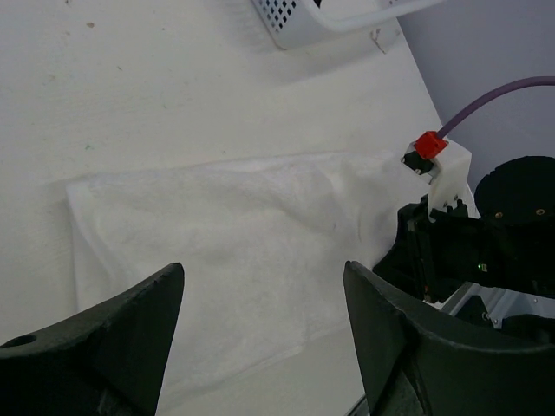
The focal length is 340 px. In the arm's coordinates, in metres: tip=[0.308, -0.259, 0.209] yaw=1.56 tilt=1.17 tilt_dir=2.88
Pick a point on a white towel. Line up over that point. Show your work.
White towel: pixel (263, 231)
Where the gripper would land: (162, 283)
Offset right in the picture ≈ 0.102 m
Offset up in the picture ≈ 0.059 m
Picture right, in the arm's axes = (cos(yaw), sin(yaw)) = (cos(1.56), sin(1.56)) = (0.011, 1.000)
Picture up, in the arm's axes = (-sin(yaw), cos(yaw)) = (-1.000, 0.011)
Move = offset right × picture right + offset up × picture up = 0.102 × (0.011, 1.000) + 0.059 × (-1.000, 0.011) = (-0.058, 0.103) m
New position = tip + move = (0.308, -0.259) + (-0.058, 0.103) = (0.250, -0.156) m
Length of the move = √((-0.058)² + 0.103²) = 0.118 m
Lined up to begin with (within 0.02 m)? 0.118 ≥ 0.02, so no
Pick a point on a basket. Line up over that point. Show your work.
Basket: pixel (297, 23)
Where the gripper would land: (162, 283)
Offset right in the picture ≈ 0.109 m
Offset up in the picture ≈ 0.293 m
Picture right, in the arm's axes = (cos(yaw), sin(yaw)) = (cos(1.56), sin(1.56)) = (0.011, 1.000)
Picture up, in the arm's axes = (-sin(yaw), cos(yaw)) = (-1.000, 0.011)
Move = offset right × picture right + offset up × picture up = 0.109 × (0.011, 1.000) + 0.293 × (-1.000, 0.011) = (-0.292, 0.112) m
New position = tip + move = (0.308, -0.259) + (-0.292, 0.112) = (0.016, -0.147) m
Length of the move = √((-0.292)² + 0.112²) = 0.313 m
Lined up to begin with (within 0.02 m)? 0.313 ≥ 0.02, so no
